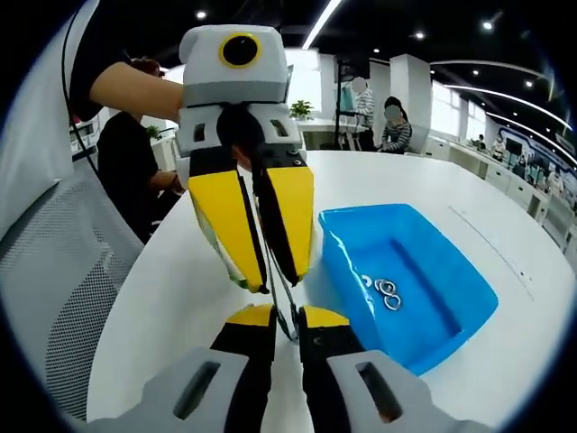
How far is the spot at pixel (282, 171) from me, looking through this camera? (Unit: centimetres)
8.3 centimetres
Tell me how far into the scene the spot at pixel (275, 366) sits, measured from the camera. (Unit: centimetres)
10.9 centimetres
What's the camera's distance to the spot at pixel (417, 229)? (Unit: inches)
7.2 inches
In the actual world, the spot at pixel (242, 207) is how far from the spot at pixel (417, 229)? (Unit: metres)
0.202 metres
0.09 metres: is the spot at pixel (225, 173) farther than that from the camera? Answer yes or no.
No
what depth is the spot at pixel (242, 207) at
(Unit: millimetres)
65 millimetres
